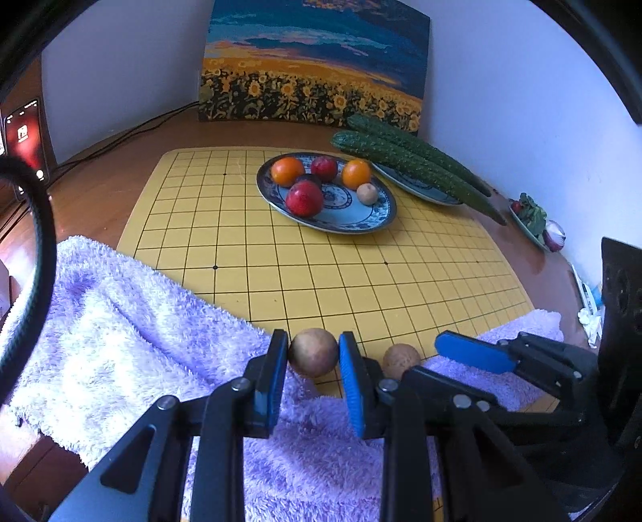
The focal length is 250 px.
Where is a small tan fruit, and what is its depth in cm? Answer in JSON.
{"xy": [313, 355], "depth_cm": 10.8}
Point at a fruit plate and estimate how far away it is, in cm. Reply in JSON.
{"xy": [344, 214], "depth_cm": 23.3}
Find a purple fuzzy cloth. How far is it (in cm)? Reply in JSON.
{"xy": [125, 337], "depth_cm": 10.6}
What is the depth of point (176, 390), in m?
0.096
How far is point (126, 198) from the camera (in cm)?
20.2
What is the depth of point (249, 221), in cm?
20.6
